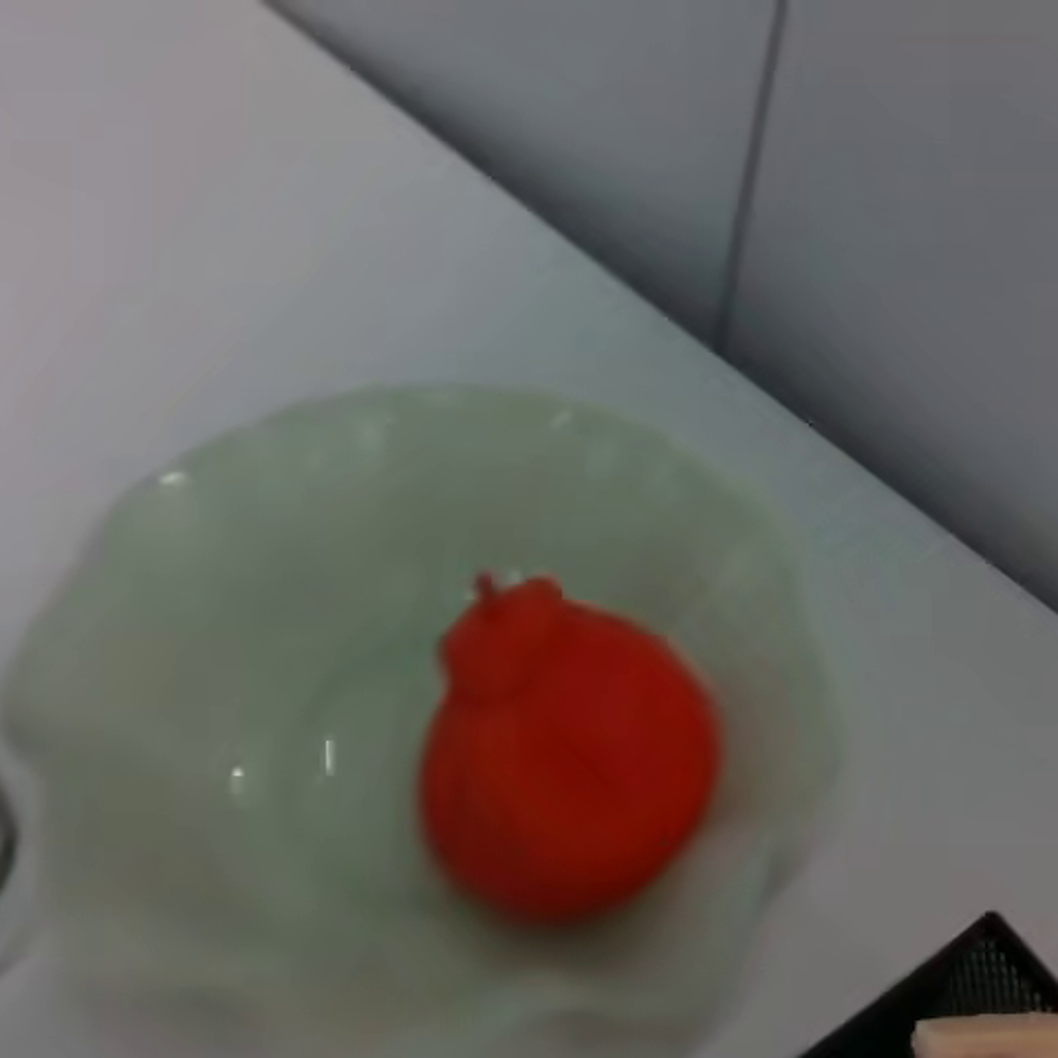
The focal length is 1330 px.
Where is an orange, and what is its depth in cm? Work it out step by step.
Location: (567, 752)
Edge pixels: (483, 902), (628, 619)
Apparent span = sqrt((628 - 483)**2 + (902 - 619)**2) = 318 px
Actual span ~ 8.7 cm
Distance from the camera = focal length * actual span / apparent span = 1330 * 8.7 / 318 = 36.4 cm
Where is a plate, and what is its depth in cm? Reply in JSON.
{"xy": [208, 554], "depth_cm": 41.1}
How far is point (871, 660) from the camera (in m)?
0.448
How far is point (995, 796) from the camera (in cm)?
41.9
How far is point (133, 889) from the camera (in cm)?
36.9
